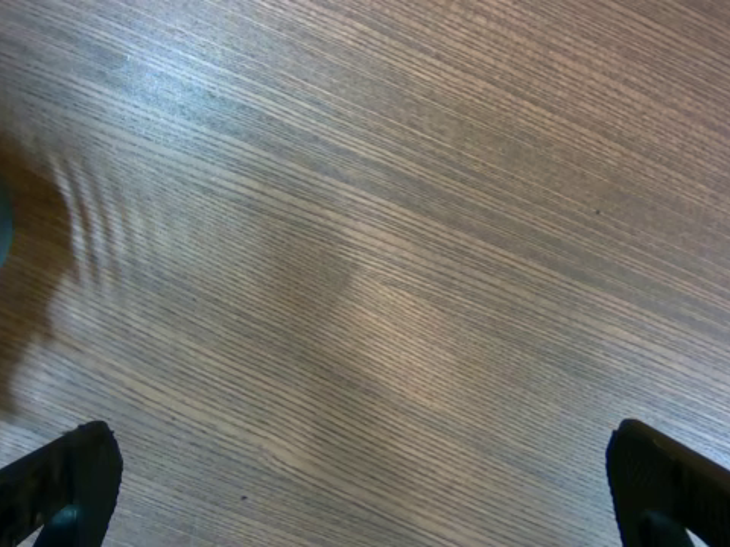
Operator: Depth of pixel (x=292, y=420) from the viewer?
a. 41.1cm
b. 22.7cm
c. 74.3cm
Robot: b. 22.7cm
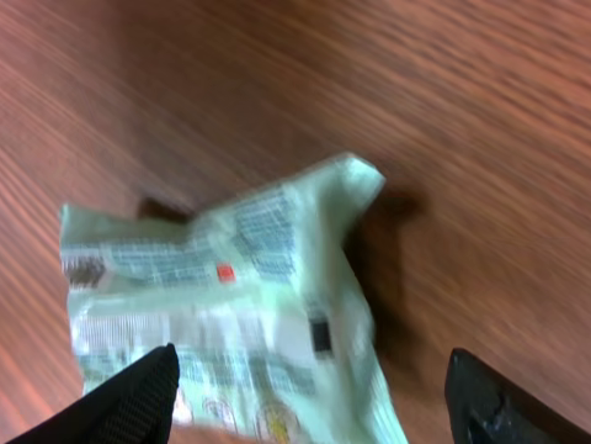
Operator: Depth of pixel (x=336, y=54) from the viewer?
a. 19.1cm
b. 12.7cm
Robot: b. 12.7cm
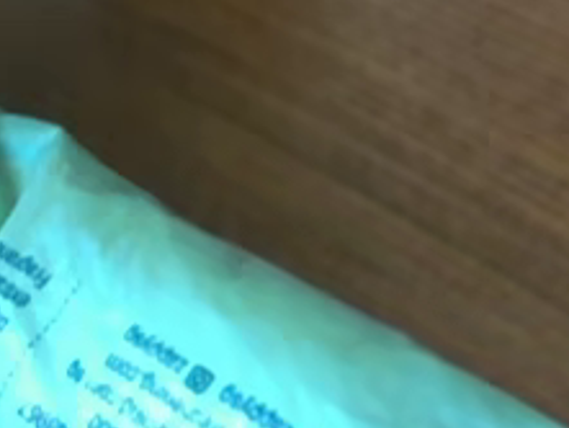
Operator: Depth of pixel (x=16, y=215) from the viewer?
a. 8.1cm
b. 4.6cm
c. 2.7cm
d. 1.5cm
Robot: a. 8.1cm
